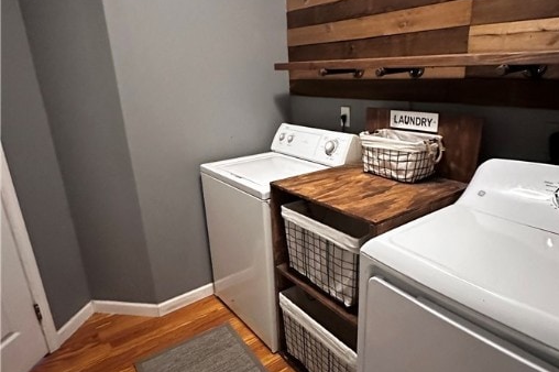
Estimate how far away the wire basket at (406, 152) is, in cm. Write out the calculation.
Endpoints: (360, 146), (442, 155)
Physical size ~ 33.9 cm
Apparent size = sqrt((442 - 360)**2 + (155 - 146)**2) = 82 px
Focal length ~ 370 px
Depth = focal length * physical size / apparent size = 370 * 33.9 / 82 = 153.0 cm
